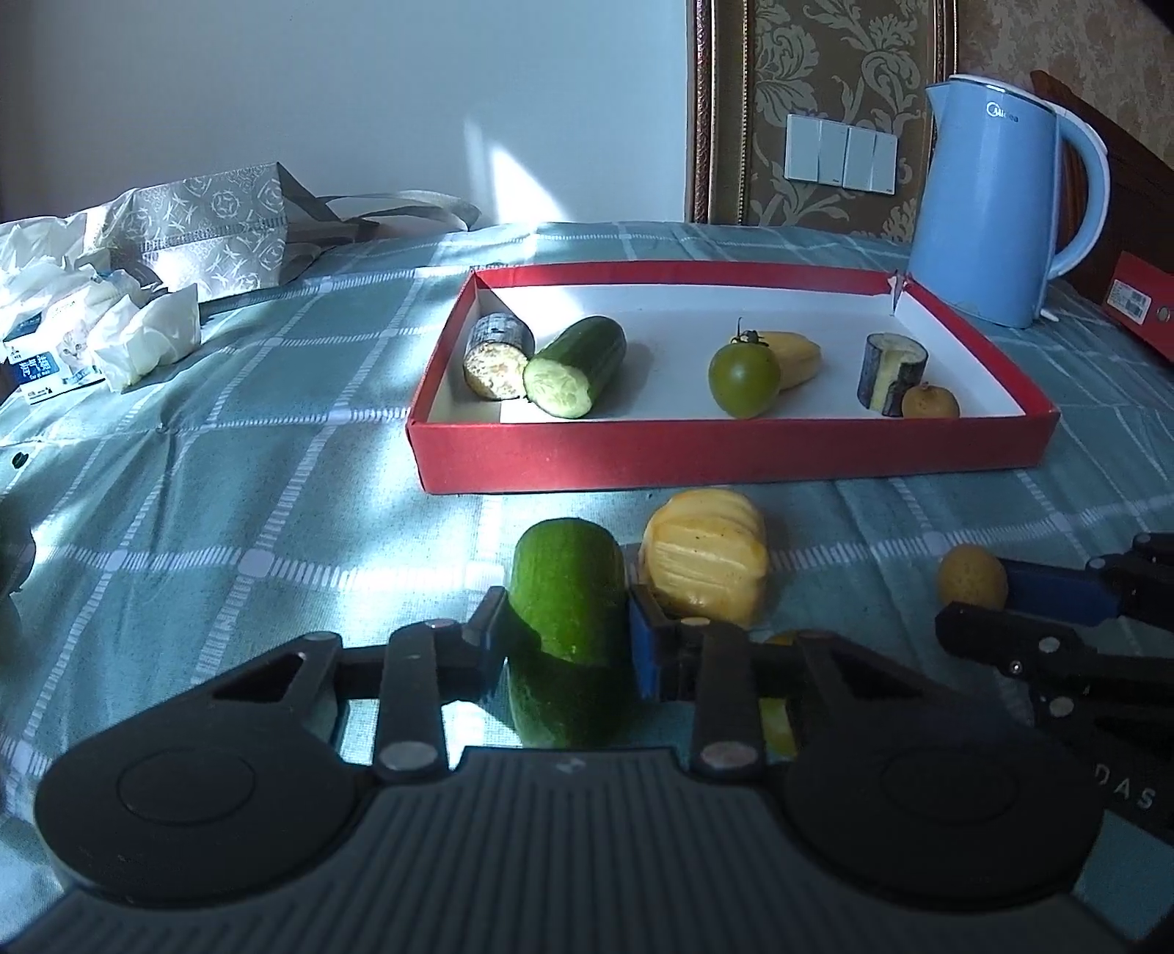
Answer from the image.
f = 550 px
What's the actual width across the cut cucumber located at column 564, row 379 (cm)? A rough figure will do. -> 3 cm
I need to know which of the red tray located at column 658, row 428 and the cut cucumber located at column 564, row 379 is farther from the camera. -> The cut cucumber
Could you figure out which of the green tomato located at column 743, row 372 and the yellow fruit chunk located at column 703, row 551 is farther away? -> The green tomato
